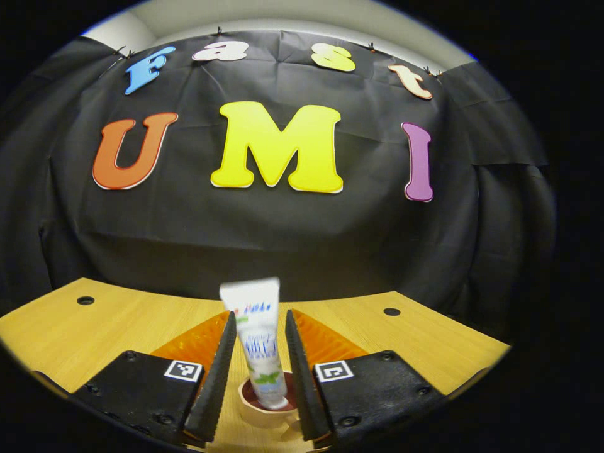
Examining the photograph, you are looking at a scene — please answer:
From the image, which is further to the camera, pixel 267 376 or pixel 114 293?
pixel 114 293

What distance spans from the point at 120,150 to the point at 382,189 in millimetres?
749

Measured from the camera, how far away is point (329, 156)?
0.485 meters

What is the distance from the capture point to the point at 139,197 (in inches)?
14.21

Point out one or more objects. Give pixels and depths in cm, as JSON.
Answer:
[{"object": "blurred toothpaste", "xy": [258, 343], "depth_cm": 12.0}]

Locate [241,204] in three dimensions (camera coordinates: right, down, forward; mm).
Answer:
(-132, -57, 429)

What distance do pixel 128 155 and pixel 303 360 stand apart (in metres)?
0.615

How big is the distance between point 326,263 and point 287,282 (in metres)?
0.113

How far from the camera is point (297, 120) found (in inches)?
18.34

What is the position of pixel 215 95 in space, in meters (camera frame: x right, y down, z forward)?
(-0.221, -0.429, 0.419)

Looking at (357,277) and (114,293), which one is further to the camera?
(357,277)

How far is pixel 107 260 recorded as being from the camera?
0.328 m

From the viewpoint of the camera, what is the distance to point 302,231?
1.528 feet

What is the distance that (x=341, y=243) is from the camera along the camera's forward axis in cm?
50.0

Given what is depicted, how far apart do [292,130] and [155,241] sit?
0.460m

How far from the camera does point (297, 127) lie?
18.34 inches

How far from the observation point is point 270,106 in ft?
1.485

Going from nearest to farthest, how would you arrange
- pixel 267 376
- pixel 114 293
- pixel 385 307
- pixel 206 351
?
pixel 206 351, pixel 267 376, pixel 114 293, pixel 385 307
